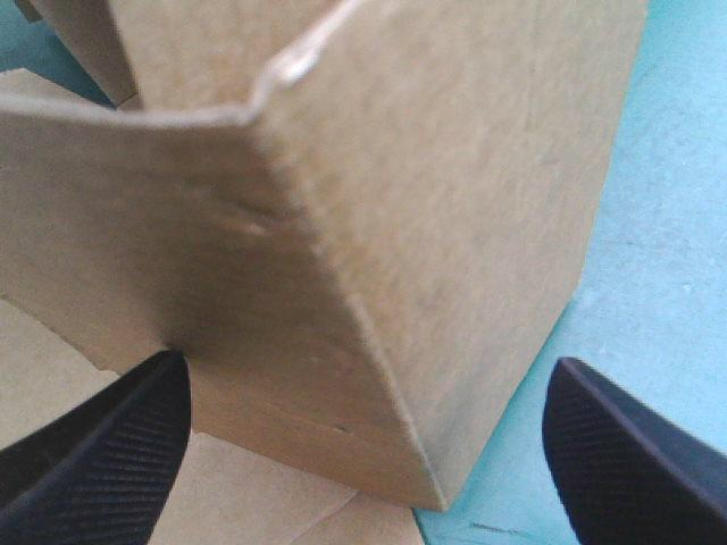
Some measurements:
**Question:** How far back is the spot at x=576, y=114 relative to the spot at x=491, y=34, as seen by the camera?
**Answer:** 4.6 cm.

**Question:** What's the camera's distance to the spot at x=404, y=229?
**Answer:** 7.8 cm.

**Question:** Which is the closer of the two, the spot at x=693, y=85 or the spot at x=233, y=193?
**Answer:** The spot at x=233, y=193.

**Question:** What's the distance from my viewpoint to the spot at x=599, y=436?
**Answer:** 9.8 cm.

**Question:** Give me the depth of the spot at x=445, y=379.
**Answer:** 12.1 cm.

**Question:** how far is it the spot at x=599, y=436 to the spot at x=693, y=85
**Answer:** 23.3 cm.

